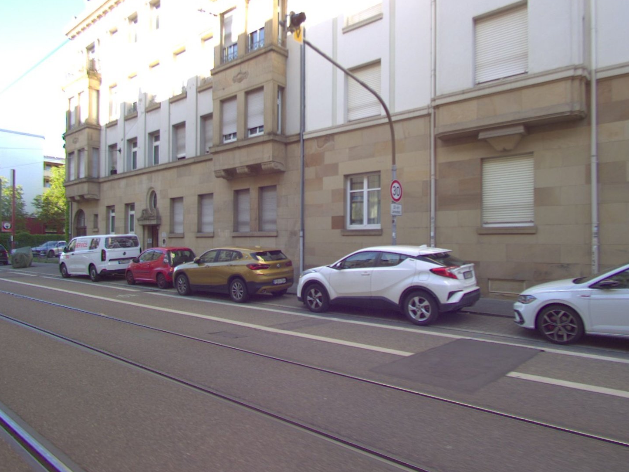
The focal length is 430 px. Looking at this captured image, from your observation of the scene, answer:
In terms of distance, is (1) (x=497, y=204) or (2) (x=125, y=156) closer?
(1) (x=497, y=204)

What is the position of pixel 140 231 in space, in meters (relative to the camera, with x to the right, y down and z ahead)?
(-9.44, -0.25, 23.28)

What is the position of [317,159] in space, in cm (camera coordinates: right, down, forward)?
(10, -263, 1540)

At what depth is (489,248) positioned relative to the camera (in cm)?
1165

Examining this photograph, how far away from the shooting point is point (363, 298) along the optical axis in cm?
954

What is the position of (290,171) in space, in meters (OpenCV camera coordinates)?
(-0.89, -2.34, 16.25)

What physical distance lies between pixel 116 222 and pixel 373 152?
17.6 m

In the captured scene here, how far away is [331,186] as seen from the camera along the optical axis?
14995 mm

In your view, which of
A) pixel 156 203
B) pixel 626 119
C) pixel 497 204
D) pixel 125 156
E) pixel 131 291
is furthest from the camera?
pixel 125 156

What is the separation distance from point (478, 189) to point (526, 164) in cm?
127

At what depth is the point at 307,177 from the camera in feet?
51.5

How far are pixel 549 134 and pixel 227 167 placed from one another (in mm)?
11428

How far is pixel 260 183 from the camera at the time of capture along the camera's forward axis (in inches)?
679

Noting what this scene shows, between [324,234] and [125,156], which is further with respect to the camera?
[125,156]

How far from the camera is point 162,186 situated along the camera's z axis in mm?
21917

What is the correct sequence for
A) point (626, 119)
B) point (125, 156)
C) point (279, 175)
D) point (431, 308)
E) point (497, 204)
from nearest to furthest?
point (431, 308) → point (626, 119) → point (497, 204) → point (279, 175) → point (125, 156)

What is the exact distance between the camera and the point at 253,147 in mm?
16458

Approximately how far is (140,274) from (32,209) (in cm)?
5832

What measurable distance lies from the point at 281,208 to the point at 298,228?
1.12 m

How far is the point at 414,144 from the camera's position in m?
13.1

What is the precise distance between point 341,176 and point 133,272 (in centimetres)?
875

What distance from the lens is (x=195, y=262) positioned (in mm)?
13097

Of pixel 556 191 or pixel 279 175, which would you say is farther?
pixel 279 175
